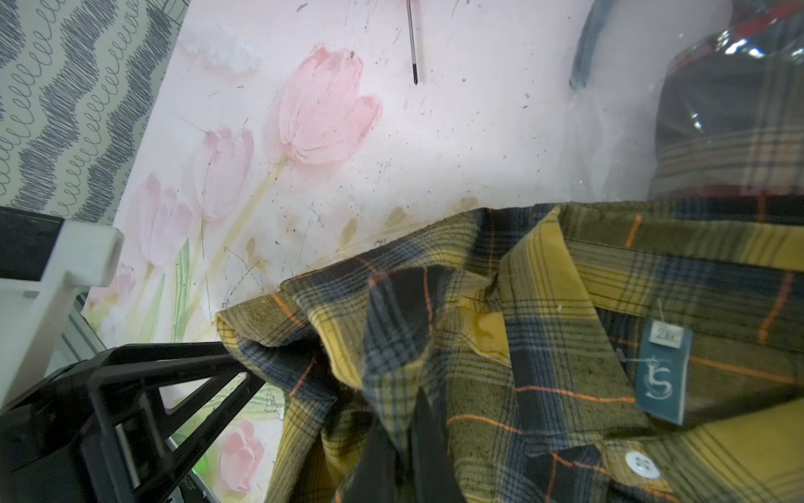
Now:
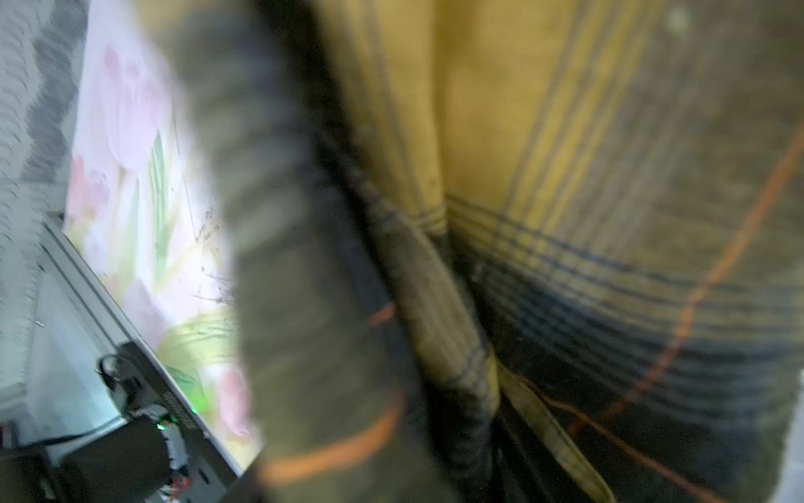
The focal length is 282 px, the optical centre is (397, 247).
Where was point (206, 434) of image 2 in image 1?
[205, 493]
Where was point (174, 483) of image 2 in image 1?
out of view
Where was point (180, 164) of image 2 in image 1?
[204, 266]
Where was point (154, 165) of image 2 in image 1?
[181, 264]
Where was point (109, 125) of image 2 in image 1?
[144, 230]
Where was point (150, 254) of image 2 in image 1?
[168, 334]
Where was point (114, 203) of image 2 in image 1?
[138, 291]
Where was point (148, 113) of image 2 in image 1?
[181, 226]
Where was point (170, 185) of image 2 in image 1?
[193, 280]
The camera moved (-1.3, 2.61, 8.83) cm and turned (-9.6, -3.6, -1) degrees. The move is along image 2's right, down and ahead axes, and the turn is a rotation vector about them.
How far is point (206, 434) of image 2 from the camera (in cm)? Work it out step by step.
Match in image 1: (205, 493)
Lens distortion: small, but non-square pixels can throw off triangulation
Estimated depth ≈ 25.4 cm
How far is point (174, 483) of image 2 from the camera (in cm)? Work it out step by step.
Match in image 1: out of view, so can't triangulate
Estimated depth ≈ 25.1 cm
